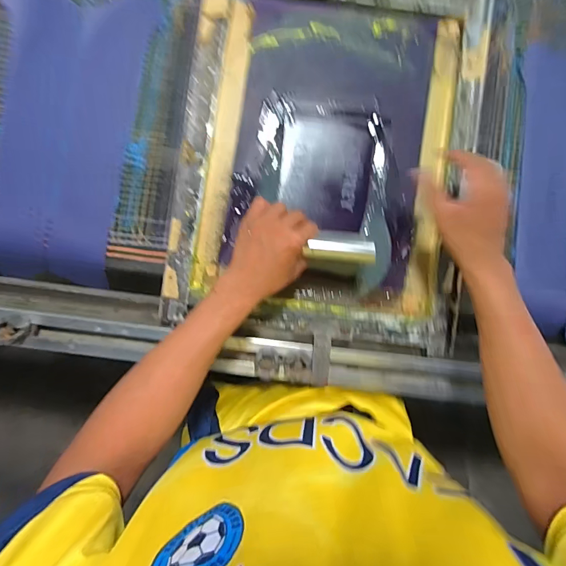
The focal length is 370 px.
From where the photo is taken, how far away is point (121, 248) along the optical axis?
0.55 meters

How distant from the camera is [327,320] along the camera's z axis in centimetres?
53.7

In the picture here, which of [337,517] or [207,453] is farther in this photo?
[207,453]

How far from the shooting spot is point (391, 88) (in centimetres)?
51.5

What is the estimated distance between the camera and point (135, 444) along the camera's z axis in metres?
0.36

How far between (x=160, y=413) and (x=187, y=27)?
52.8cm

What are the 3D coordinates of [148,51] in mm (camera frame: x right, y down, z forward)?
(-206, -356, 509)

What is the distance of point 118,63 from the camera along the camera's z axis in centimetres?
51.3

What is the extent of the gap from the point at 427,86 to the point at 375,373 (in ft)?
1.45

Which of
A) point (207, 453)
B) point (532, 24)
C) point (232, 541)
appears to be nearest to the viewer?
point (232, 541)

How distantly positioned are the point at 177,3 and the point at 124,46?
4.08 inches

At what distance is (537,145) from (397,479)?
496mm

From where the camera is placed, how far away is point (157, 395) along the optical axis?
0.38 m

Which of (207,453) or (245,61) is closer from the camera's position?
(207,453)

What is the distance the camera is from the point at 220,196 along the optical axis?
0.54 metres

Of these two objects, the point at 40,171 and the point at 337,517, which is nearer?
the point at 337,517

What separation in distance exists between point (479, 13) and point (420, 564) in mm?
645

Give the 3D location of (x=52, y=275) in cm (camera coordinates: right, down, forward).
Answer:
(-34.2, -1.9, 55.3)

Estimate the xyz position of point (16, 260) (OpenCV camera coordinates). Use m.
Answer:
(-0.389, -0.041, 0.541)

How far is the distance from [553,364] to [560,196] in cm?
30.3

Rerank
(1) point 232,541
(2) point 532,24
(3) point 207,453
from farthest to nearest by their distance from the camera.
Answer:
(2) point 532,24 > (3) point 207,453 > (1) point 232,541

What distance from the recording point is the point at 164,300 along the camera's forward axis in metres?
0.54

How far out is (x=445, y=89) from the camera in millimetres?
512
